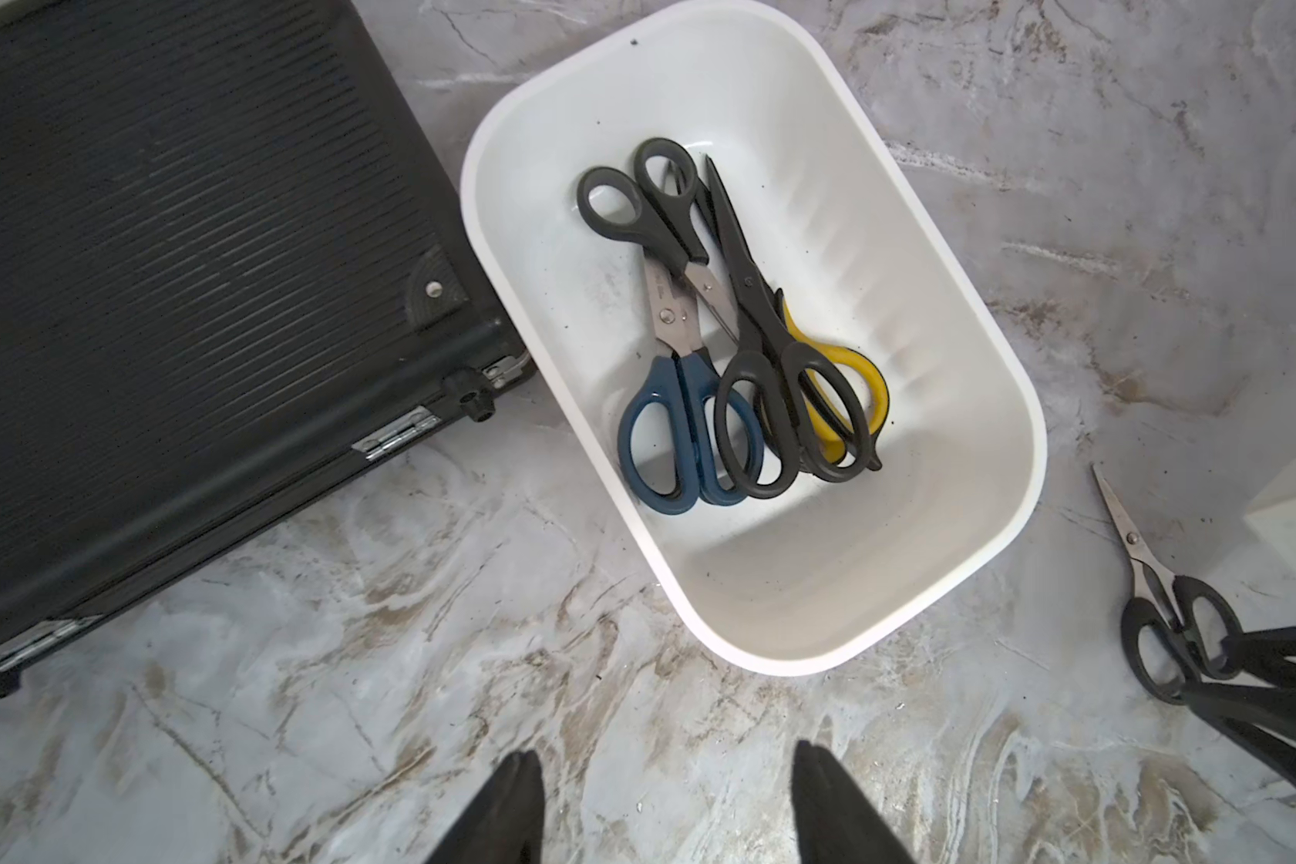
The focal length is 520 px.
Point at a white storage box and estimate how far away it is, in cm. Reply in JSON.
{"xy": [795, 576], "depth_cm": 25.4}
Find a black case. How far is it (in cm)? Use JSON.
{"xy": [203, 226], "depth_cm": 19.2}
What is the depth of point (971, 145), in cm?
28.4
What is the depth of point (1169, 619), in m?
0.259
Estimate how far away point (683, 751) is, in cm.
24.2
